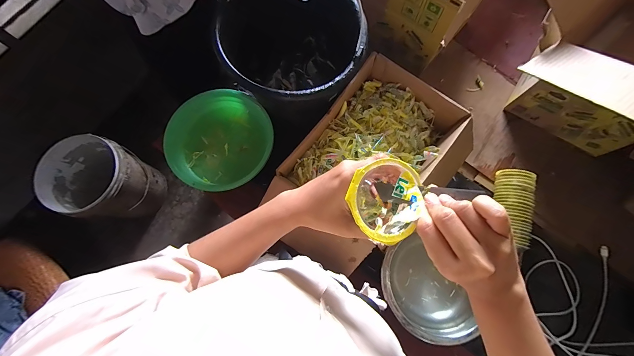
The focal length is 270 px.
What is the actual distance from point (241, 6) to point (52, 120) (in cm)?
105.5

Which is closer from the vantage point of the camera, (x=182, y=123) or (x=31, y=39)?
(x=182, y=123)

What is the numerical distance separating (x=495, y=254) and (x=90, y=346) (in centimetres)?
30.4

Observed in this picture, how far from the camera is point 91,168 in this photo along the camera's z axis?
3.769 ft

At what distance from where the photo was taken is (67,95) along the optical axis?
1.05 meters

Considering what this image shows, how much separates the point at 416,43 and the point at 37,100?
4.197ft

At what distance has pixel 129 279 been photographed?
0.26 meters

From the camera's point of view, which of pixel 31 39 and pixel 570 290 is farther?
pixel 31 39

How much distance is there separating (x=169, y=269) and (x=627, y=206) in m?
0.94

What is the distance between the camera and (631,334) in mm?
546

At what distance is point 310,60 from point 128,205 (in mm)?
972

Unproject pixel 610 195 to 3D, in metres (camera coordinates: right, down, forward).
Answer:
(0.669, 0.041, 0.608)

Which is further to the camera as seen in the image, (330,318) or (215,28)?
(215,28)

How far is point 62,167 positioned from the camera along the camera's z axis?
3.420 feet

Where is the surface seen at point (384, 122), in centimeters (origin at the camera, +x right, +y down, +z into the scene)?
(14.4, -11.9, 56.8)

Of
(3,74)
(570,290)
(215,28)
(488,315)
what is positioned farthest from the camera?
(3,74)

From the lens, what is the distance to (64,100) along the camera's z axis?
3.450 ft

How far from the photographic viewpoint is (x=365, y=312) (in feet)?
1.14

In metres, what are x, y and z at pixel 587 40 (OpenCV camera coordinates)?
(0.627, -0.319, 0.618)

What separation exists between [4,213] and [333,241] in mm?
1592

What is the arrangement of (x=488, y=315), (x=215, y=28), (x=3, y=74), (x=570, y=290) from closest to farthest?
1. (x=488, y=315)
2. (x=215, y=28)
3. (x=570, y=290)
4. (x=3, y=74)

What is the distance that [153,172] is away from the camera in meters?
1.24

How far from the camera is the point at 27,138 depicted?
1.02 m
